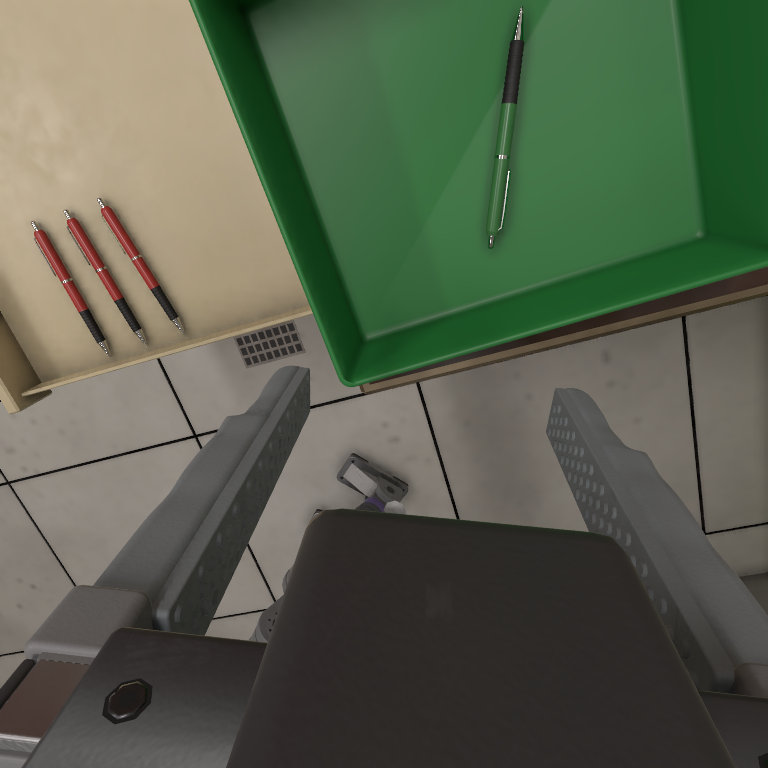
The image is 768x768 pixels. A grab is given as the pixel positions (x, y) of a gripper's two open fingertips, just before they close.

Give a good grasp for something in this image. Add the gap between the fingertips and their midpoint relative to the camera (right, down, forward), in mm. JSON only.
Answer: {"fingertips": [[97, 285], [122, 272]], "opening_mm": 31, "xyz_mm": [-267, -102, 487]}

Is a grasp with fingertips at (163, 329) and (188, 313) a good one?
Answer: No

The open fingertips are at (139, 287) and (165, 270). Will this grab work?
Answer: Yes

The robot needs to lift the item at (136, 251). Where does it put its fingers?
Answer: [[133, 275], [158, 260]]

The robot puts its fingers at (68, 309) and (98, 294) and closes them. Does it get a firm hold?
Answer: Yes

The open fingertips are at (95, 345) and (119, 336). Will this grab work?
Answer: No

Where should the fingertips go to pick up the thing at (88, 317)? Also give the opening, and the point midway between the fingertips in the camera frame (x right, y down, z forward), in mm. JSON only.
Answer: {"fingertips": [[64, 296], [88, 284]], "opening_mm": 31, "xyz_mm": [-304, -92, 495]}

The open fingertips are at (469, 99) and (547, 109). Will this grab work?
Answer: Yes

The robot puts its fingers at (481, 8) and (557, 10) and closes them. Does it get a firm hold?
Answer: No

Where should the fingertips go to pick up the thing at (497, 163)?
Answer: [[479, 137], [528, 139]]

